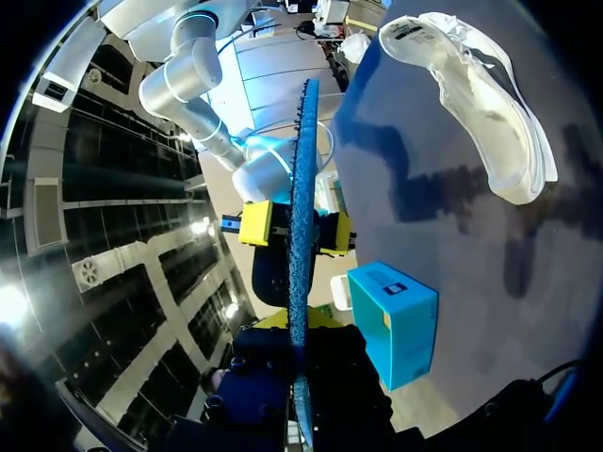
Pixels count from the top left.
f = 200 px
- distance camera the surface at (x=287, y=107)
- It's about 1.92 m away.
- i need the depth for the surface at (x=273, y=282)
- That's 0.20 m.
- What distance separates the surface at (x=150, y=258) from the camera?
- Roughly 4.17 m.
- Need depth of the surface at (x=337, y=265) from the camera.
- It's 2.58 m away.
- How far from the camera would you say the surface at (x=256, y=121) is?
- Maybe 1.92 m.
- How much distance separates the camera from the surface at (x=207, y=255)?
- Approximately 6.66 m.
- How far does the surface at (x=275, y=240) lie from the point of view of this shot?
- About 0.19 m.
